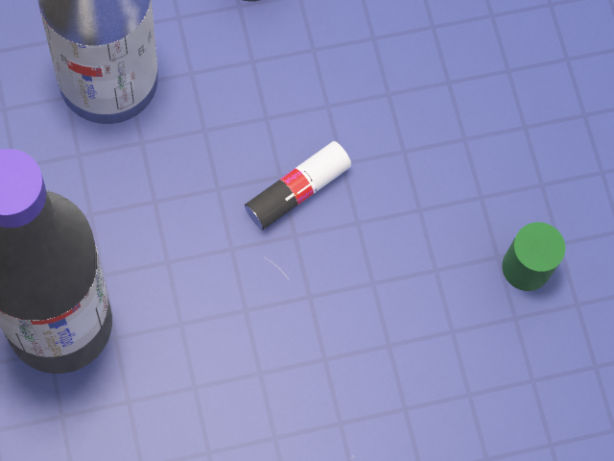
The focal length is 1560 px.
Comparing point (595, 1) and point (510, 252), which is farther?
point (595, 1)

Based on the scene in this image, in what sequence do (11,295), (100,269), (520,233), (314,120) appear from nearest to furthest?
1. (11,295)
2. (100,269)
3. (520,233)
4. (314,120)

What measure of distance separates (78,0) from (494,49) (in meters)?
0.281

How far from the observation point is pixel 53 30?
0.820 m

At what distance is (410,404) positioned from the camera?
2.882 feet

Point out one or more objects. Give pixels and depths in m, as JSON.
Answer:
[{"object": "bottle", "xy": [48, 273], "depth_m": 0.726}]

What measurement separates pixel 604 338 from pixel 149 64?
303 millimetres

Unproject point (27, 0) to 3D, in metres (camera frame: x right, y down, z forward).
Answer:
(-0.169, -0.139, 0.944)

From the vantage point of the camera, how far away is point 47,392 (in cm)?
86.9

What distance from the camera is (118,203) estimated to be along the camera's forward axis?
90.6 centimetres

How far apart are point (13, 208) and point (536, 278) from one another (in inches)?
13.22

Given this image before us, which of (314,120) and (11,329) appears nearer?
(11,329)

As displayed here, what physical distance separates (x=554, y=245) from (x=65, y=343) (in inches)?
10.81

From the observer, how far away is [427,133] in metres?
0.931

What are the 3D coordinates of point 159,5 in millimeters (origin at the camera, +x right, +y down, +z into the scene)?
(-89, -136, 947)

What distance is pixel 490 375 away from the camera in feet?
2.908

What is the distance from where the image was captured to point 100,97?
88.3cm

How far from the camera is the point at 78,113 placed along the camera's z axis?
91.9 centimetres
